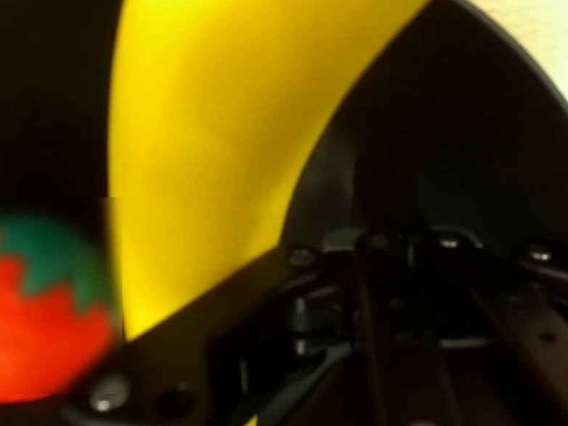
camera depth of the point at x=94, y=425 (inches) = 3
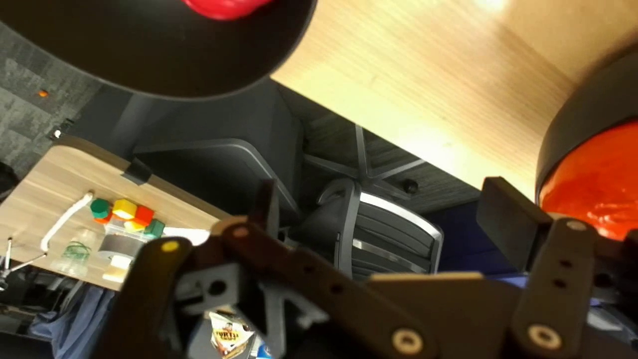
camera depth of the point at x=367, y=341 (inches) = 3
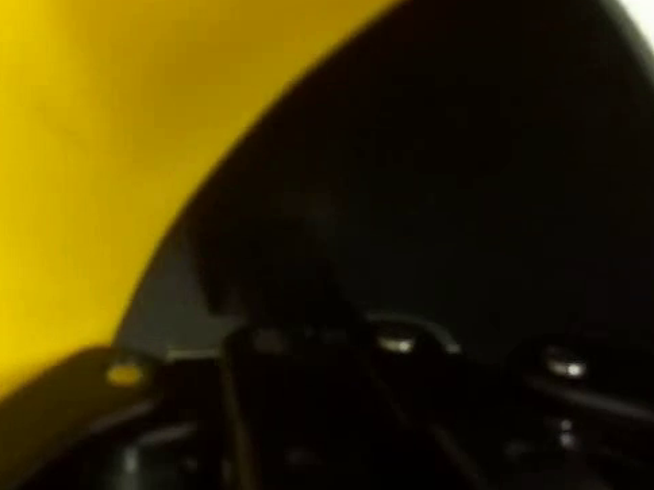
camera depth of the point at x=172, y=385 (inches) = 5
